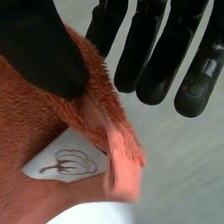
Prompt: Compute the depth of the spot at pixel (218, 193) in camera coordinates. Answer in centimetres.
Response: The spot at pixel (218, 193) lies at roughly 57.8cm from the camera.

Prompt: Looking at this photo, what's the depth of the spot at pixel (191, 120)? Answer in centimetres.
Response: The spot at pixel (191, 120) sits 56.0cm from the camera.

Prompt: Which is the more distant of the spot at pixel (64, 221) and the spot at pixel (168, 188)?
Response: Out of the spot at pixel (64, 221) and the spot at pixel (168, 188), the one further from the camera is the spot at pixel (168, 188).

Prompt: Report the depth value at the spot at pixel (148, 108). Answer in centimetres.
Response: The range from the camera to the spot at pixel (148, 108) is 57.7cm.

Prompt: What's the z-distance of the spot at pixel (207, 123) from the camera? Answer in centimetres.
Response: The distance between the lens and the spot at pixel (207, 123) is 55.2cm.

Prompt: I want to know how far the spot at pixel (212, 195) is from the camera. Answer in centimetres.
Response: The z-distance from the camera to the spot at pixel (212, 195) is 58.2cm.

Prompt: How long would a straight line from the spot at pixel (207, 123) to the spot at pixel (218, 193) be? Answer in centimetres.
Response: The segment joining the spot at pixel (207, 123) and the spot at pixel (218, 193) has a length of 17.9cm.

